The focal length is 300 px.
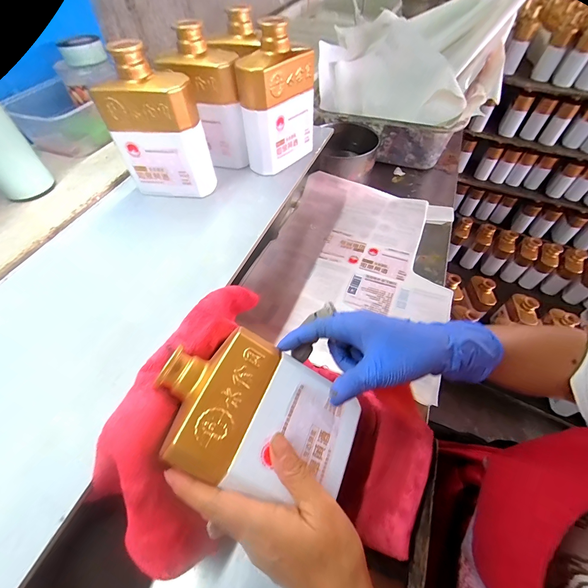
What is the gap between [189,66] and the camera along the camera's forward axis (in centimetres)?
37.4

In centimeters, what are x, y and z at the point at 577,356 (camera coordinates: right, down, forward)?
(27.7, 6.1, 29.7)

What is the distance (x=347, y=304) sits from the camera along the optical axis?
45.4 cm

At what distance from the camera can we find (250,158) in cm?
44.9

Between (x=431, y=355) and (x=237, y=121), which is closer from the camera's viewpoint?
(x=431, y=355)

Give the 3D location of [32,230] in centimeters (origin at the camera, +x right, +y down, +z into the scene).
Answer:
(-32.3, -7.8, 37.7)

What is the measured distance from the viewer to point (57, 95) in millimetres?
505

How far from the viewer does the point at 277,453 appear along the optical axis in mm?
219

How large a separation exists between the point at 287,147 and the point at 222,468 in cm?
40.8

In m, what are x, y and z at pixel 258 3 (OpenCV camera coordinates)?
(-0.100, -0.808, 0.848)

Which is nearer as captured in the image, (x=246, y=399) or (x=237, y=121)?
(x=246, y=399)

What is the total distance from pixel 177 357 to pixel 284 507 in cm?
13.3

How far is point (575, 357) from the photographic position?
29.7cm

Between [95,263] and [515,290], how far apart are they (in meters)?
1.30

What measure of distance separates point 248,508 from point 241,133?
0.43 m

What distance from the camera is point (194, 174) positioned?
397 millimetres

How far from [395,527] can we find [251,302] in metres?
0.25

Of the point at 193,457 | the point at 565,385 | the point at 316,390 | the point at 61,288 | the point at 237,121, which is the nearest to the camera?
the point at 193,457

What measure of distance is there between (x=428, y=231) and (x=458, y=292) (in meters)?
0.46

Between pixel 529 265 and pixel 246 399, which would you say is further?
pixel 529 265

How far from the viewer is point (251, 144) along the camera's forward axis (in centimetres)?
42.8

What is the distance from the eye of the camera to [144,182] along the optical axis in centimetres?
41.7

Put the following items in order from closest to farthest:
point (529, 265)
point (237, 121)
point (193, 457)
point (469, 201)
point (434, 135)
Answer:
point (193, 457), point (237, 121), point (434, 135), point (529, 265), point (469, 201)
